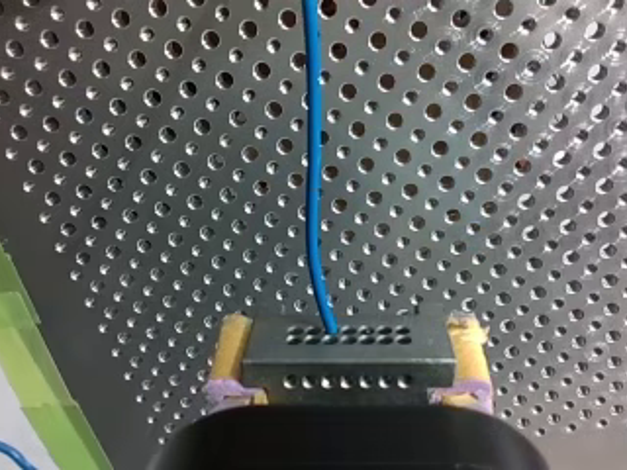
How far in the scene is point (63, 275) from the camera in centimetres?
37.2

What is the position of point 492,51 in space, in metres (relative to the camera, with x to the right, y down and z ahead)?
(0.087, -0.089, 0.285)

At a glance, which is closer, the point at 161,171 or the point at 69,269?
the point at 161,171

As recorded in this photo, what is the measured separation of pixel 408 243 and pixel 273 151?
9.4cm

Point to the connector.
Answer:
(347, 361)

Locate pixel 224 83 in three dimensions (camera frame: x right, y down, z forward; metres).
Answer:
(-0.046, -0.079, 0.312)

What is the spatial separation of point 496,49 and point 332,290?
163mm

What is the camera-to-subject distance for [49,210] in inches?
13.89

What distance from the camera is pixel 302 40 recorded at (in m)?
0.292

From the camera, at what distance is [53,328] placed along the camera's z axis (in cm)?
39.2

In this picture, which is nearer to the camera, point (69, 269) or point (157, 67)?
point (157, 67)

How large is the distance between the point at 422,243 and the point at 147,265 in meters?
0.165

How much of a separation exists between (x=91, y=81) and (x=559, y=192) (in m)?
0.254

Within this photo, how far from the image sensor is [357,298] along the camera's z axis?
1.174 ft

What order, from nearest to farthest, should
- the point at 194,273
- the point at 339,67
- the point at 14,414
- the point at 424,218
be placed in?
the point at 339,67 < the point at 424,218 < the point at 194,273 < the point at 14,414

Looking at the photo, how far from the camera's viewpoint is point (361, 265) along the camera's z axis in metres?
0.350

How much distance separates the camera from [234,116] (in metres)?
0.317

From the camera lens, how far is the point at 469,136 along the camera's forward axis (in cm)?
30.5
